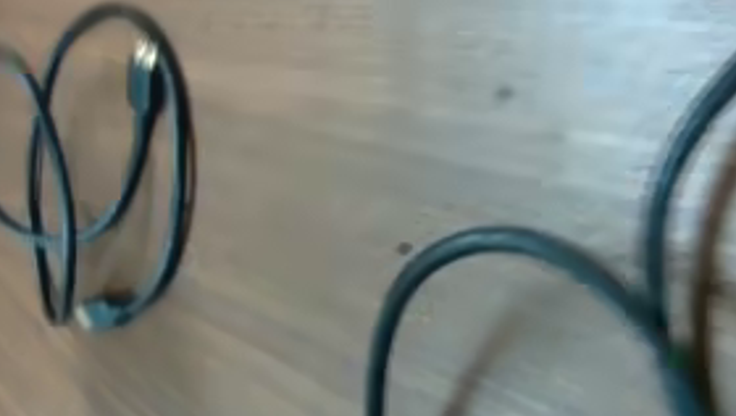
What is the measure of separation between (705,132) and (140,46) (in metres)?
0.269

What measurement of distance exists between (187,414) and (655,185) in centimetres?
22.7

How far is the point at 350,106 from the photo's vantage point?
0.270 meters

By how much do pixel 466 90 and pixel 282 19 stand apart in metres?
0.094

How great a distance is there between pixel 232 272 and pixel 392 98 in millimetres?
104

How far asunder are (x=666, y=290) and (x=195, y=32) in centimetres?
22.9

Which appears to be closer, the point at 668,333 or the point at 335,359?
the point at 668,333

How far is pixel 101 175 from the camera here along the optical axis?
414 millimetres

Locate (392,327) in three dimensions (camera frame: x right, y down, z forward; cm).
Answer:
(0.8, 3.5, 25.1)

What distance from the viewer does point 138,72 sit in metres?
0.376

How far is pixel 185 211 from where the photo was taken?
350mm

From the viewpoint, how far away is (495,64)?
0.732 ft

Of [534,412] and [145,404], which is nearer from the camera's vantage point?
[534,412]

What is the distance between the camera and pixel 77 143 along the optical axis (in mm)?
437

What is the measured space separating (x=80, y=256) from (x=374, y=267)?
0.224 metres

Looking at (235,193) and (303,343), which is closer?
(303,343)

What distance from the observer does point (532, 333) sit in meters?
0.210

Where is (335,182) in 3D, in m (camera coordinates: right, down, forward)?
(-0.010, -0.008, 0.275)

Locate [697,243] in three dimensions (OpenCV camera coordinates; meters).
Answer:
(0.071, 0.008, 0.176)

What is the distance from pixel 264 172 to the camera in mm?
306

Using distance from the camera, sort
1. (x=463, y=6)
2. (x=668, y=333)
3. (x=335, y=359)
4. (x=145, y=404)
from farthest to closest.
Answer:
(x=145, y=404)
(x=335, y=359)
(x=463, y=6)
(x=668, y=333)

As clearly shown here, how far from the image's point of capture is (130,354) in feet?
1.266

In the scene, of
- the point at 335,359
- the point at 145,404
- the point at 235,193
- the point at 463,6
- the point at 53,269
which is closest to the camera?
the point at 463,6
